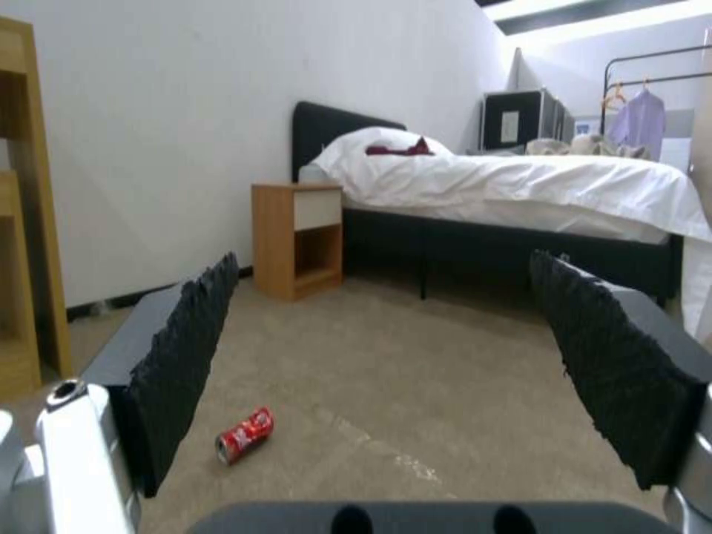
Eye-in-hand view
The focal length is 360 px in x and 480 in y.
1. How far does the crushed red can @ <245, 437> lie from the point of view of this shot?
86.5 cm or so.
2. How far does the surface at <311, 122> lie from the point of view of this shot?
255.3 cm or so.
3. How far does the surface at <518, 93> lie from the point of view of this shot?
482.7 cm or so.
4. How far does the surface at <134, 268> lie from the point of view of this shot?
177.6 cm or so.
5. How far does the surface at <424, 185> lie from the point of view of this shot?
188.6 cm or so.
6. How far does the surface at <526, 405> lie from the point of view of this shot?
109.1 cm or so.
